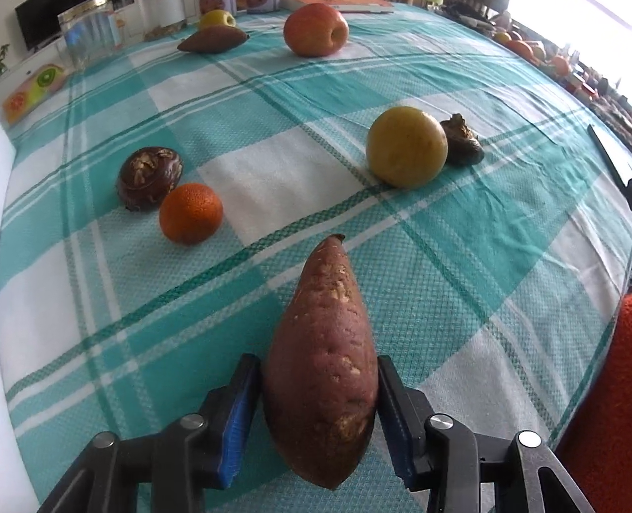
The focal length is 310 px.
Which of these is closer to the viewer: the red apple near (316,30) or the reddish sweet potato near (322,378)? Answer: The reddish sweet potato.
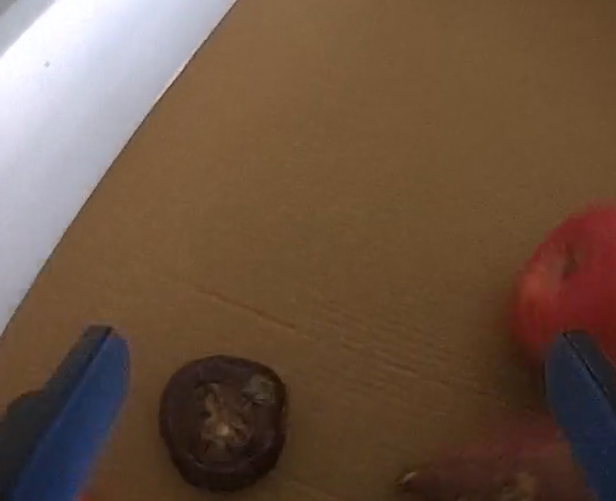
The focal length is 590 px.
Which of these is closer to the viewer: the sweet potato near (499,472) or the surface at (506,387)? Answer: The sweet potato near (499,472).
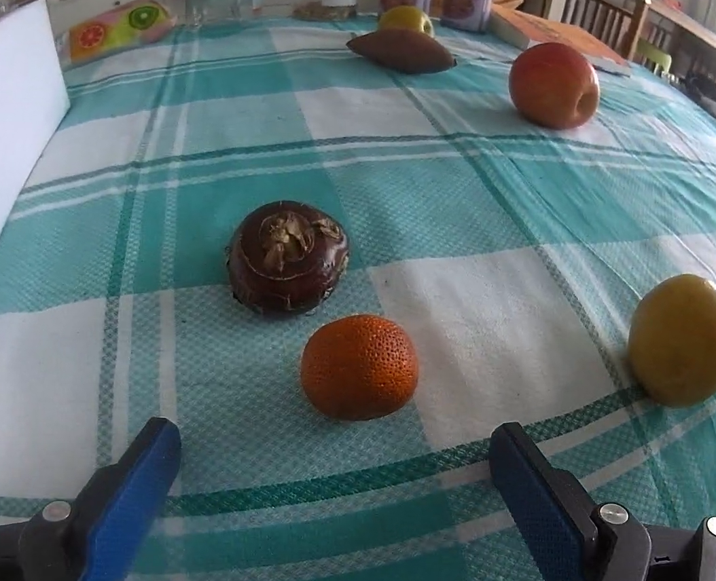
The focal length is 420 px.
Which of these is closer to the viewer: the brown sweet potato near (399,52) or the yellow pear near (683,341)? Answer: The yellow pear.
